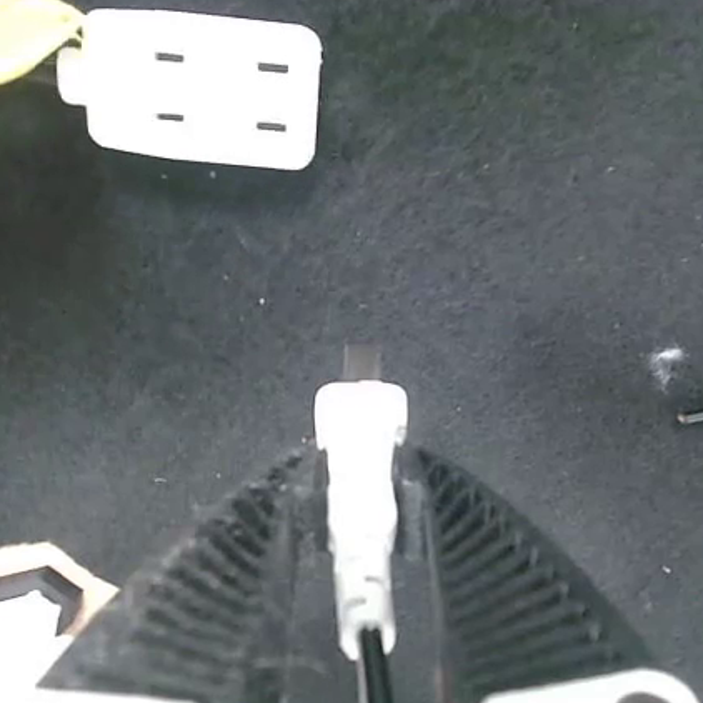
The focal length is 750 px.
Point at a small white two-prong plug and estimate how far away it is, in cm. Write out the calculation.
Location: (360, 425)
Opposite edges: (360, 380), (360, 630)
Span in pixels = 630 - 380 = 250 px
Actual span ~ 4.2 cm
Depth = focal length * actual span / span in pixels = 750 * 4.2 / 250 = 12.6 cm
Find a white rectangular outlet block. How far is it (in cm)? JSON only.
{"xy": [200, 87], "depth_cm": 16.7}
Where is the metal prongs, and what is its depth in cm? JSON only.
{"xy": [360, 362], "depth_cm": 13.8}
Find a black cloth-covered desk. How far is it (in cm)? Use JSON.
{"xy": [675, 229], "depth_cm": 19.8}
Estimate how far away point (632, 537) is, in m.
0.23
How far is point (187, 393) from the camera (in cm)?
20.4
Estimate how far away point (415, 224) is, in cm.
19.3
